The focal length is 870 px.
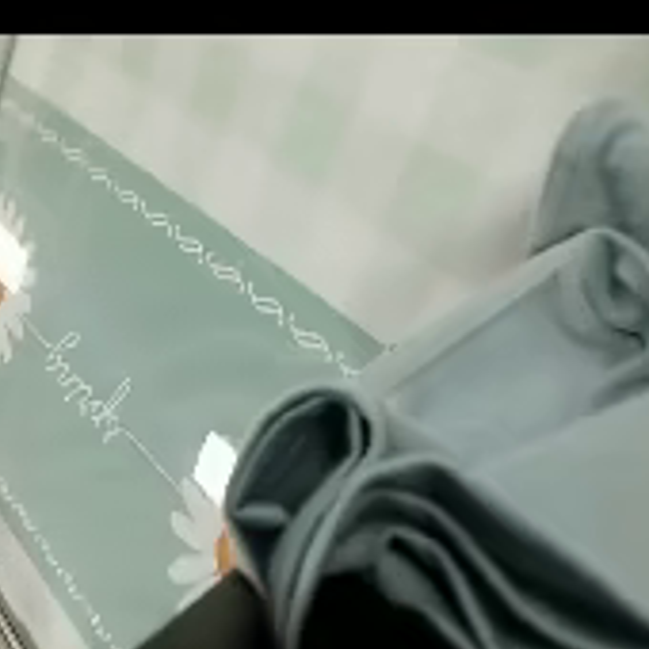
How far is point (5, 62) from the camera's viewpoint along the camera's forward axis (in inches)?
25.40

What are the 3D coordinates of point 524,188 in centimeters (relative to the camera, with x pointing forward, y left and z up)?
(32.3, -7.1, 4.8)

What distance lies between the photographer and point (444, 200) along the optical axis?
34.8 centimetres

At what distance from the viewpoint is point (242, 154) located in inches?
17.37

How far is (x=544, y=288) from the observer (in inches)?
11.64

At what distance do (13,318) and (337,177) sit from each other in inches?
12.92

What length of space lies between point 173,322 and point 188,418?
0.054 metres

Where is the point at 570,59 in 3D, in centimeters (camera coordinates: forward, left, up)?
(31.5, -8.4, 9.0)

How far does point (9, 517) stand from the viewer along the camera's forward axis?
60.6cm

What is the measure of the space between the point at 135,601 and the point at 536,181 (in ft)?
1.067

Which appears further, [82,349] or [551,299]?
[82,349]

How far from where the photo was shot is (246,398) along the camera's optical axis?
42.7 cm

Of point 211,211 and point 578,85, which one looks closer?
point 578,85

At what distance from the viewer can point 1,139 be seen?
64.5 cm

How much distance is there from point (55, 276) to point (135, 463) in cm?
15.4

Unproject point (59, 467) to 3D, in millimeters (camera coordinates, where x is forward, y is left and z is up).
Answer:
(559, 173, -93)

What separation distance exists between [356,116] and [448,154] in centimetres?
5.5

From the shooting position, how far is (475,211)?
13.28 inches

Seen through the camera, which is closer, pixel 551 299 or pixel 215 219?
pixel 551 299

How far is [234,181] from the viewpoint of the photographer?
445 mm
